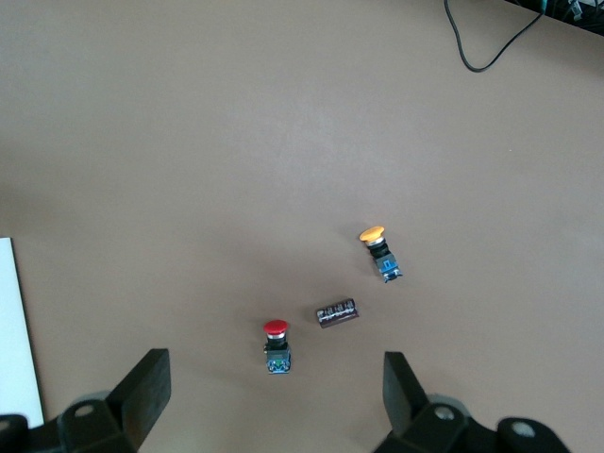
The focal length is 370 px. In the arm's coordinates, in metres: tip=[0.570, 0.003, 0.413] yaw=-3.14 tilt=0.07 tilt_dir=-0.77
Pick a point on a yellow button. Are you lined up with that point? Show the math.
Yellow button: pixel (370, 235)
Going straight down, the gripper lands at: (308, 248)
Error right in the image ≈ 0.092 m
Error up in the image ≈ 0.023 m
Image right, in the arm's axes = (cos(yaw), sin(yaw)) = (cos(-3.14), sin(-3.14)) = (-1.000, -0.002)
Image up, in the arm's axes = (-sin(yaw), cos(yaw)) = (0.002, -1.000)
Move = error right × image right + error up × image up = 0.092 × (-1.000, -0.002) + 0.023 × (0.002, -1.000) = (-0.092, -0.023) m
New position = tip + move = (0.570, 0.003) + (-0.092, -0.023) = (0.478, -0.020) m
Distance to move = √((-0.092)² + (-0.023)²) = 0.095 m
Lined up (within 0.02 m)? 0.095 ≥ 0.02, so no
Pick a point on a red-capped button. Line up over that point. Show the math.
Red-capped button: pixel (277, 326)
Going straight down, the gripper lands at: (308, 248)
Error right in the image ≈ -0.047 m
Error up in the image ≈ -0.121 m
Image right, in the arm's axes = (cos(yaw), sin(yaw)) = (cos(-3.14), sin(-3.14)) = (-1.000, -0.002)
Image up, in the arm's axes = (-sin(yaw), cos(yaw)) = (0.002, -1.000)
Move = error right × image right + error up × image up = -0.047 × (-1.000, -0.002) + (-0.121) × (0.002, -1.000) = (0.047, 0.121) m
New position = tip + move = (0.570, 0.003) + (0.047, 0.121) = (0.617, 0.124) m
Distance to move = √(0.047² + 0.121²) = 0.130 m
Lined up already (within 0.02 m)? 0.130 ≥ 0.02, so no
